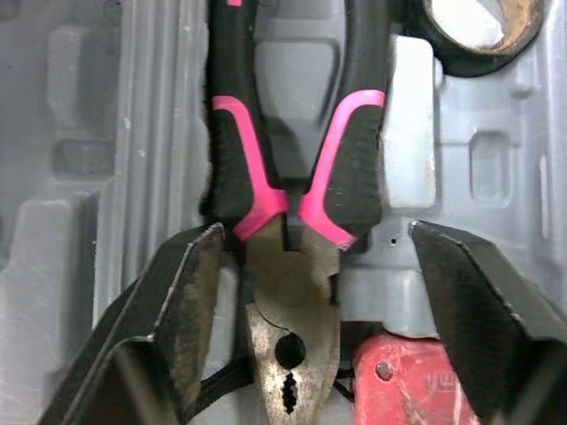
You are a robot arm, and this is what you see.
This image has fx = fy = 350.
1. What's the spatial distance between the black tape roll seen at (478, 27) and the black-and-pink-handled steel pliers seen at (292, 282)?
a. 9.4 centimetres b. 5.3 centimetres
a
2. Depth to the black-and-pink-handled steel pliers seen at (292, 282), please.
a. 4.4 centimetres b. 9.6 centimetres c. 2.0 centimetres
b
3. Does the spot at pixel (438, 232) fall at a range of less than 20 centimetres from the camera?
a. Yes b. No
a
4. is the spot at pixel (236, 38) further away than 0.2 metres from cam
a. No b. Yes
a
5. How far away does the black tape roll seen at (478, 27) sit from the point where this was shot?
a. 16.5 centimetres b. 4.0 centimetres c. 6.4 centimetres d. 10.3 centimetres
d
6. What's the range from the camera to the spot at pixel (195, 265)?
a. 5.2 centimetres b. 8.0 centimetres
b
